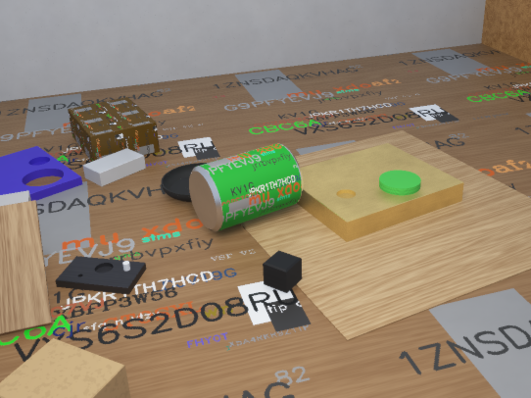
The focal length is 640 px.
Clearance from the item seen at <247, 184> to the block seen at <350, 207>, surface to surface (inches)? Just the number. 0.2
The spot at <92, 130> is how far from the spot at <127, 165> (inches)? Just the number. 3.1
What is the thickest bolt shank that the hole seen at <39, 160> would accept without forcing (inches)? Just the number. 1.1
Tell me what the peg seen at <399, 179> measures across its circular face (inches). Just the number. 1.9
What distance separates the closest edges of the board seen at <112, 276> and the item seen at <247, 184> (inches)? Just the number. 3.3
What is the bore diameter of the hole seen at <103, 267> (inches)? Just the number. 0.7
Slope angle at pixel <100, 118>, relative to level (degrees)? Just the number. 0
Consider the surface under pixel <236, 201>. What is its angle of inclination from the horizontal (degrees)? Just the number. 79
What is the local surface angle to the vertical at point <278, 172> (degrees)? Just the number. 37
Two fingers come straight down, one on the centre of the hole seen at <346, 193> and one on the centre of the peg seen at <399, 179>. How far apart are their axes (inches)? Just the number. 2.6
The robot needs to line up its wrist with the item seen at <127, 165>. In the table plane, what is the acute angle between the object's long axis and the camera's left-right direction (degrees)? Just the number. 46
